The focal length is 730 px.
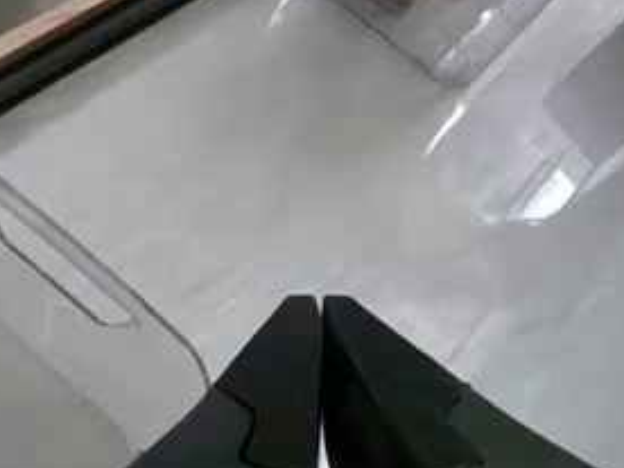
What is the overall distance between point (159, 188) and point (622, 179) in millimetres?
308

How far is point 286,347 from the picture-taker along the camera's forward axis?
0.086 meters

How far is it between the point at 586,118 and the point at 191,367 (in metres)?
0.331

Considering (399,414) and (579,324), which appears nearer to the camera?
(399,414)

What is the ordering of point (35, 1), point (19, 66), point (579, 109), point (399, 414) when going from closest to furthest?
1. point (399, 414)
2. point (19, 66)
3. point (579, 109)
4. point (35, 1)

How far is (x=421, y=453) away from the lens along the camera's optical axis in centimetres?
6.4

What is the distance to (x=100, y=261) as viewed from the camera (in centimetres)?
35.7

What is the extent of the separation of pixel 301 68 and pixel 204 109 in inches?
2.90

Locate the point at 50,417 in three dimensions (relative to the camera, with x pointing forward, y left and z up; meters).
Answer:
(0.323, 0.117, -0.082)

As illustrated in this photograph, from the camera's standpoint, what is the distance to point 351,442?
0.277ft

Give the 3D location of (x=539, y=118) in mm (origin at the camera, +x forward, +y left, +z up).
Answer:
(504, -152, 78)

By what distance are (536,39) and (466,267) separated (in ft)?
0.688

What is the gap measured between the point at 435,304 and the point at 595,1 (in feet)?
1.050

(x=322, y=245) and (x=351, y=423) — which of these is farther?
(x=322, y=245)

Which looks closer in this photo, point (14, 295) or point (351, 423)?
point (351, 423)

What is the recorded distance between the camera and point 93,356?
13.39 inches

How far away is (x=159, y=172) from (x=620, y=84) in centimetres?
35.1

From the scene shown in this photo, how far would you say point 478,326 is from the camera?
0.413 metres

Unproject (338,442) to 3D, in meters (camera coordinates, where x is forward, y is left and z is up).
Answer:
(0.090, -0.003, -0.025)

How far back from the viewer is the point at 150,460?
61mm

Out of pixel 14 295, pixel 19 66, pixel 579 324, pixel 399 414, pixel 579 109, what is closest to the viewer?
pixel 399 414

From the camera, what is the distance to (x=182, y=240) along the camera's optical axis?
1.247 feet

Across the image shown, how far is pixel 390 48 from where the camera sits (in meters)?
0.490
